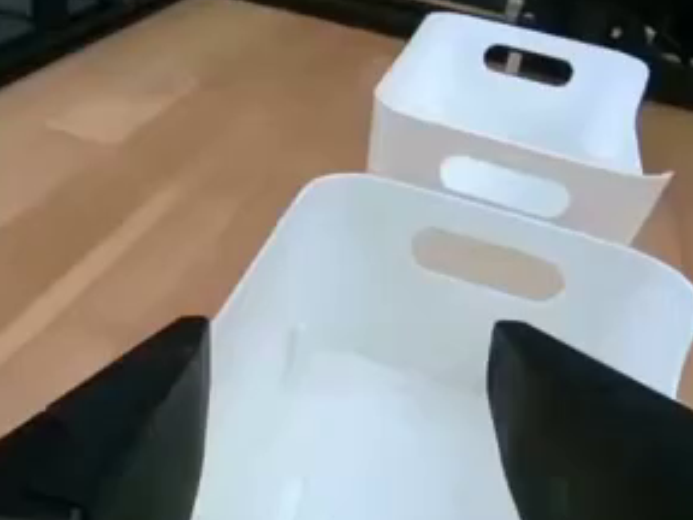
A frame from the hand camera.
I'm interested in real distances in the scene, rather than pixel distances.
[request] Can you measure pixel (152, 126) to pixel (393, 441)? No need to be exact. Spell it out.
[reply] Twenty-eight centimetres
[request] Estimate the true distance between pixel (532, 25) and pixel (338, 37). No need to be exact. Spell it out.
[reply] Eighteen centimetres
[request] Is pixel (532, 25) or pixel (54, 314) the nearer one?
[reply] Pixel (54, 314)
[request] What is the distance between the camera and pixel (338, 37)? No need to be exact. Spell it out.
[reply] Seventy centimetres
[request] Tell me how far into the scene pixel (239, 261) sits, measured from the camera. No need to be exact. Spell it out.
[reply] Thirty-eight centimetres
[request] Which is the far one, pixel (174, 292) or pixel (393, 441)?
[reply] Pixel (174, 292)
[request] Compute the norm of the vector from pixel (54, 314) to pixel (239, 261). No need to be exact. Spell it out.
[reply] Nine centimetres
